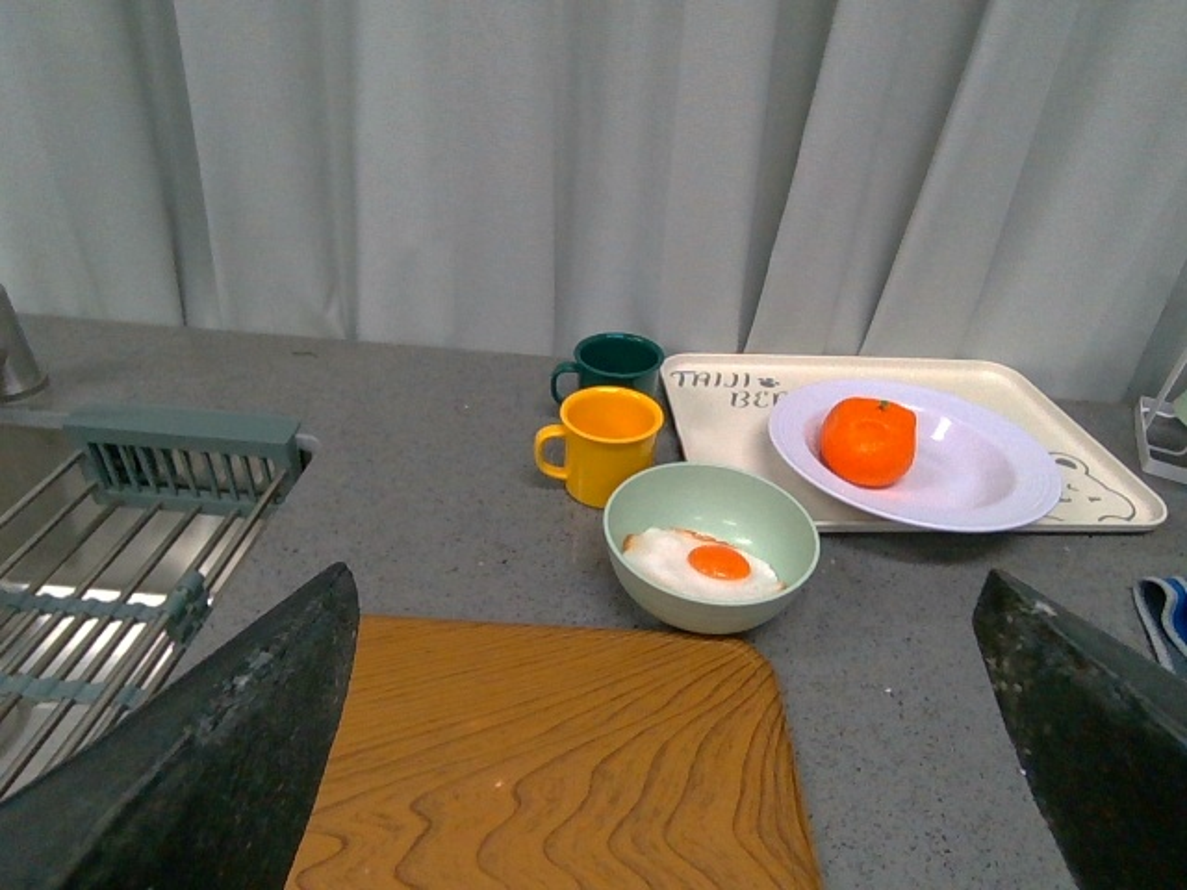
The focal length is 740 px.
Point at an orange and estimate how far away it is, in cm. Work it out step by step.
Location: (870, 444)
Opposite edges: (818, 443), (917, 443)
Span in the image = 917 - 818 = 99 px
Actual span ≈ 7.4 cm
Depth = focal length * actual span / span in the image = 740 * 7.4 / 99 = 55.3 cm
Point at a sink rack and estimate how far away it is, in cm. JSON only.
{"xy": [112, 538], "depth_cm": 60.6}
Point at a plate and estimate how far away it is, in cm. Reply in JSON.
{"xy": [983, 483], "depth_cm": 60.6}
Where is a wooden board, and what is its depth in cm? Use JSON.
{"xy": [559, 761], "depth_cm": 37.1}
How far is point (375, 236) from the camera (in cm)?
71.5
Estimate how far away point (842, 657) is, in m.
0.452
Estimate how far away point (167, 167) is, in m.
0.708
